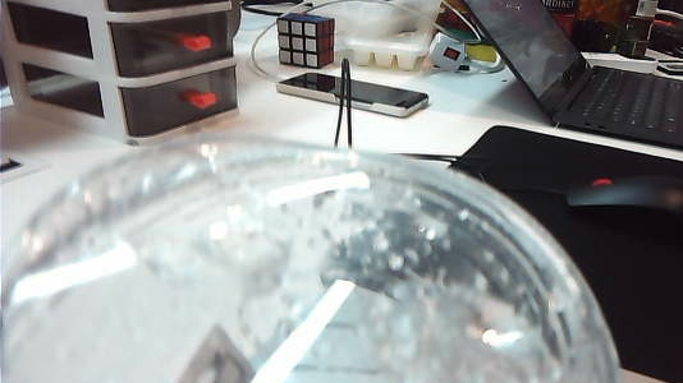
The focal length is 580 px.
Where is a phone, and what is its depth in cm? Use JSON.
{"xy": [371, 96], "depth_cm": 64.5}
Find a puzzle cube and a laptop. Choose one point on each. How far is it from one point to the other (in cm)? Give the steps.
Puzzle cube: at (305, 35), depth ≈ 75.0 cm
Laptop: at (655, 109), depth ≈ 68.4 cm
Offset across the image ≈ 43.9 cm
Depth offset = 75.0 - 68.4 = 6.6 cm
Distance = sqrt(offset across the image^2 + depth offset^2) = sqrt(43.9^2 + 6.6^2) = 44.4 cm
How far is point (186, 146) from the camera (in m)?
0.482
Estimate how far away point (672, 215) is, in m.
0.405
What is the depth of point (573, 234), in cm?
40.1
